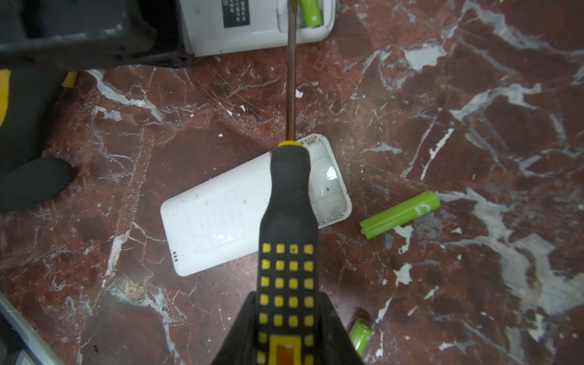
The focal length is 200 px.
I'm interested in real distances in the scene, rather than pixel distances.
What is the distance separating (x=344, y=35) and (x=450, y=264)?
14.8 cm

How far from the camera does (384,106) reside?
130 mm

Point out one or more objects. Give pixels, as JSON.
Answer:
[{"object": "screwdriver", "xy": [289, 221]}]

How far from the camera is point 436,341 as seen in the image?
118mm

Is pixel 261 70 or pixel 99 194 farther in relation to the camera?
pixel 99 194

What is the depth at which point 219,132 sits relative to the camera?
6.23 inches

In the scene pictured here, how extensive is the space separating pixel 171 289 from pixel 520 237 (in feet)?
0.753

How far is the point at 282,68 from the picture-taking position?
147 millimetres

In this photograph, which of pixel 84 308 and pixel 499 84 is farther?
pixel 84 308

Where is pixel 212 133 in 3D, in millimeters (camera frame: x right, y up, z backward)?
(-56, 37, -160)

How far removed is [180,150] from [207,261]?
8.5 centimetres

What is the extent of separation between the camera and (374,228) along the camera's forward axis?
121 mm

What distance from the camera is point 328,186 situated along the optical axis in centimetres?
13.0

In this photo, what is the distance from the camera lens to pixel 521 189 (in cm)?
11.1

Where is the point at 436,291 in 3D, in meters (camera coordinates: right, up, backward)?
(0.088, -0.058, -0.119)

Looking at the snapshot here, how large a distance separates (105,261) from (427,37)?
0.291 metres

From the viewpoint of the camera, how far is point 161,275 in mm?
166

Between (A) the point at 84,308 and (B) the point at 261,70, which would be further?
(A) the point at 84,308
